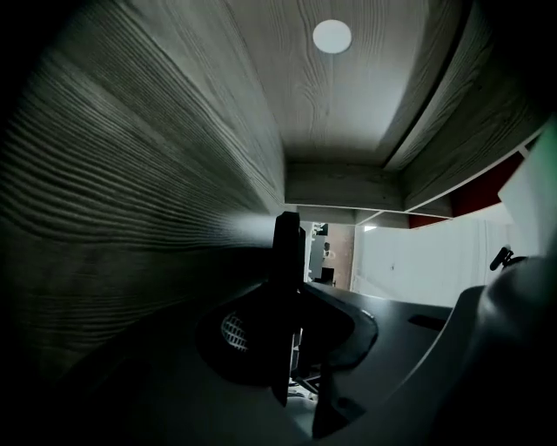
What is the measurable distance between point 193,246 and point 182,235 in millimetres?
15

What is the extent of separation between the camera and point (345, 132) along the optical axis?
22.5 cm

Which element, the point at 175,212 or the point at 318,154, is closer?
the point at 175,212

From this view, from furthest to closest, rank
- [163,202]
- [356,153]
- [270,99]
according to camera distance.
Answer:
[356,153]
[270,99]
[163,202]

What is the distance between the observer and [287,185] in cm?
35.5

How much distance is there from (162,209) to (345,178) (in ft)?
1.220

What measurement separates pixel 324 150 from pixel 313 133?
5.9 cm

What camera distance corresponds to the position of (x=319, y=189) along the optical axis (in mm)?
334

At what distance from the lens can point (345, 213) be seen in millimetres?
551

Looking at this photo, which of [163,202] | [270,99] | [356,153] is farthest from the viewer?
[356,153]

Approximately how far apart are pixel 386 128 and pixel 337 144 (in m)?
0.112

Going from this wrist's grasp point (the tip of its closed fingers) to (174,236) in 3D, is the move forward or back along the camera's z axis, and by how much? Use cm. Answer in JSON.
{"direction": "back", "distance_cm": 2.9}

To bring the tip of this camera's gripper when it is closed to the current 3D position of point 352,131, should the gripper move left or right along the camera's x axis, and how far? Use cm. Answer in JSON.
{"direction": "right", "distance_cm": 14.1}

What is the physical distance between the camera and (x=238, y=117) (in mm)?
128

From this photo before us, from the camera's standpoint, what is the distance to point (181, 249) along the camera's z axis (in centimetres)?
8.7

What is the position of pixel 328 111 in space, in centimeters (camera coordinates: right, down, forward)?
(8.9, -19.7, 18.8)

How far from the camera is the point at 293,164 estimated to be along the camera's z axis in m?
0.362

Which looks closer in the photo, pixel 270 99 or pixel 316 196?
pixel 270 99

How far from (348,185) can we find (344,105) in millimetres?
194

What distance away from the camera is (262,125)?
0.186 m

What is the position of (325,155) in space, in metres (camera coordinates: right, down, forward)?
(0.121, -0.171, 0.309)

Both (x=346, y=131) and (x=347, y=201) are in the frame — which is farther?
(x=347, y=201)

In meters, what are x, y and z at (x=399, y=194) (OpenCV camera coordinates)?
(0.323, -0.072, 0.279)

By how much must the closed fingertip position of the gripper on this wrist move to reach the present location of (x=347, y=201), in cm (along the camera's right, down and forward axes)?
(16.5, -10.3, 19.9)

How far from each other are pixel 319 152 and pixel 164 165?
325mm

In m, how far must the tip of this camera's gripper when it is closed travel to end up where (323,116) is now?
0.275

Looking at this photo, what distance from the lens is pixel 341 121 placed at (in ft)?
0.660
